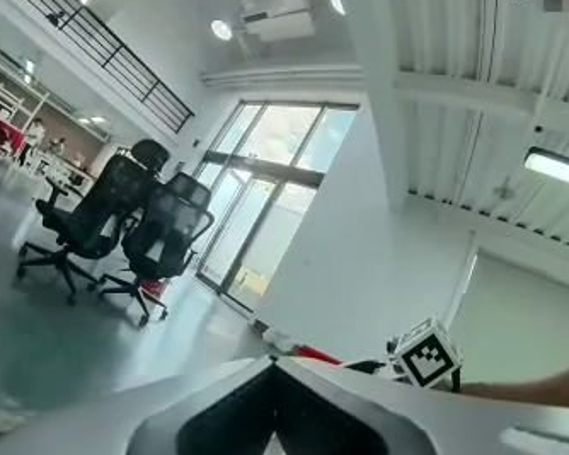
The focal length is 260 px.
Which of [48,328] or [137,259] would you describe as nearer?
[48,328]

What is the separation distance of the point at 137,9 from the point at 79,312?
6.790 m

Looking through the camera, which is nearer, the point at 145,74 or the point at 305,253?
the point at 305,253

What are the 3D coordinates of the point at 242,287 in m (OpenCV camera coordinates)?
(-0.720, 1.035, 4.353)

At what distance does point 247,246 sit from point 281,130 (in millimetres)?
2678

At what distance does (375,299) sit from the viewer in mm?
3100

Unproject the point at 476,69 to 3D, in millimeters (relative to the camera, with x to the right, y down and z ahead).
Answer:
(1311, -1080, 1382)

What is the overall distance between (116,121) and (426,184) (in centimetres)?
707.7

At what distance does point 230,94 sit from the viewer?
255.31 inches

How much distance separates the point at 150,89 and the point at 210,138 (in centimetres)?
201.6

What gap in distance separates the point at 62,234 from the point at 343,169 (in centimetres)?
371.0

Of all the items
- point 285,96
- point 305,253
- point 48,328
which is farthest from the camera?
point 285,96

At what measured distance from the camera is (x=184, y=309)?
263.6 centimetres

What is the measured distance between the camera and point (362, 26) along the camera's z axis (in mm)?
1341

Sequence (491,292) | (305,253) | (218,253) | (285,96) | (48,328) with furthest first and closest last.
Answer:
(285,96), (218,253), (305,253), (491,292), (48,328)

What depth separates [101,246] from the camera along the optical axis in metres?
1.483

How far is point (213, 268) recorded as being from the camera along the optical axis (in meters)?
4.806

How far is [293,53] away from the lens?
17.833 ft

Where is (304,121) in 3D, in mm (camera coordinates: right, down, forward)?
(426, -2251, 5277)

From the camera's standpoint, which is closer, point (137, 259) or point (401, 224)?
point (137, 259)

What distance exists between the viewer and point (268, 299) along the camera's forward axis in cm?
370.2

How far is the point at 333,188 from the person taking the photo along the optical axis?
3.969 metres

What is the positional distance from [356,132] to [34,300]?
455.9cm
